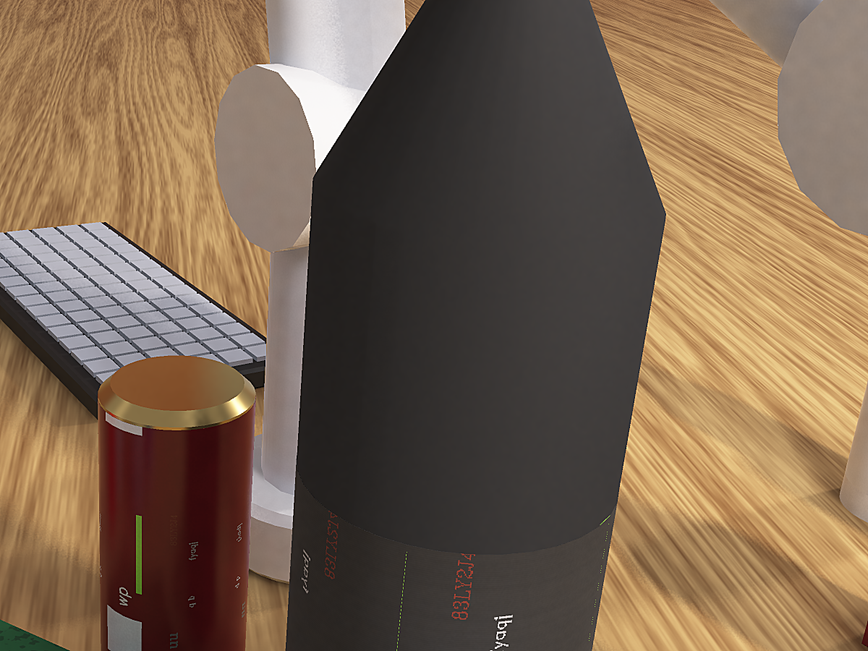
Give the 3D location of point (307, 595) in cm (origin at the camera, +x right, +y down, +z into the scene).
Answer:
(-3.3, 7.1, 31.3)

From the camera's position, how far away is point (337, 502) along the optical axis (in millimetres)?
294

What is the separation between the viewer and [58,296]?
78.1 centimetres

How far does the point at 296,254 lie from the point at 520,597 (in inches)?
9.45

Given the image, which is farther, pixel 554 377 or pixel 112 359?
pixel 112 359

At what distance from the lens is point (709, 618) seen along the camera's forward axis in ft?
1.770

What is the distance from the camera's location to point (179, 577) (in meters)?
0.406

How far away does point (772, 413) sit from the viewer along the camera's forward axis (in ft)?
2.481

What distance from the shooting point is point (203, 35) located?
193.3cm

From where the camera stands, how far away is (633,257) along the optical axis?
272 millimetres

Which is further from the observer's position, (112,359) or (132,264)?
(132,264)

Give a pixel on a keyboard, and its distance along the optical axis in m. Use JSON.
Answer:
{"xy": [111, 308], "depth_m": 0.771}

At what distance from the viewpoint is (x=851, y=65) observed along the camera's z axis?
32.9 cm

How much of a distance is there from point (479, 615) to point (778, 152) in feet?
4.308

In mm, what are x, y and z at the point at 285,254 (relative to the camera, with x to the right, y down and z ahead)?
(-63, -30, 503)

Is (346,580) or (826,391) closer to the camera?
(346,580)

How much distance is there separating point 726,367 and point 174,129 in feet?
2.415

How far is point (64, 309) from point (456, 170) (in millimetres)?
559
